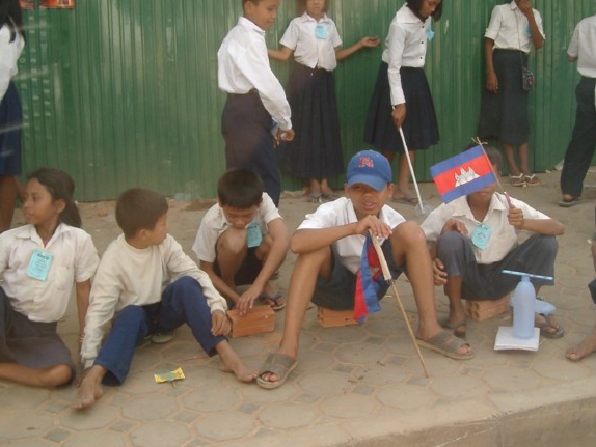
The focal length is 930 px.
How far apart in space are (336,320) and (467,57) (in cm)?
393

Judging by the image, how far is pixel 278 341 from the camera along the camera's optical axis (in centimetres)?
462

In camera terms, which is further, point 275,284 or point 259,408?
point 275,284

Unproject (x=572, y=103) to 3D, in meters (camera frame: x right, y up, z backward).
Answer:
(2.53, 1.11, -8.48)

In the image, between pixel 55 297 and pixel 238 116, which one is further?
pixel 238 116

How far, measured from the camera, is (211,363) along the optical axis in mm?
4360

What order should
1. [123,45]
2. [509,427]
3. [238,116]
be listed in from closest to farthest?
[509,427] < [238,116] < [123,45]

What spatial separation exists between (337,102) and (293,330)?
12.5ft

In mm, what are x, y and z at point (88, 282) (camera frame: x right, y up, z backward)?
(-957, -271, -4285)

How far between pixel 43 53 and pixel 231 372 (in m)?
3.70

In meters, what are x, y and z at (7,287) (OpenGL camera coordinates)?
(-1.30, -0.29, -4.19)

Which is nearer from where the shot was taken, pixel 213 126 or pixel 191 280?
pixel 191 280

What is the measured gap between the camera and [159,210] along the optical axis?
13.8 feet

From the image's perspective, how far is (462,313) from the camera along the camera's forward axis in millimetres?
4705

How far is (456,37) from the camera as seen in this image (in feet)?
26.1

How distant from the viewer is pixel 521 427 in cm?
383

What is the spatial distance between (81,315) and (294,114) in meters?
3.49

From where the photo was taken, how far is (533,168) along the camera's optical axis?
852 cm

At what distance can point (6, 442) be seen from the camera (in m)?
3.64

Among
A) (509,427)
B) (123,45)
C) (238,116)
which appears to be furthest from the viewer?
(123,45)

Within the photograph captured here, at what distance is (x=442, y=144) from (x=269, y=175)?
313cm

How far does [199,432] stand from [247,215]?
4.12 feet

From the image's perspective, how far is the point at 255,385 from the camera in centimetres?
411
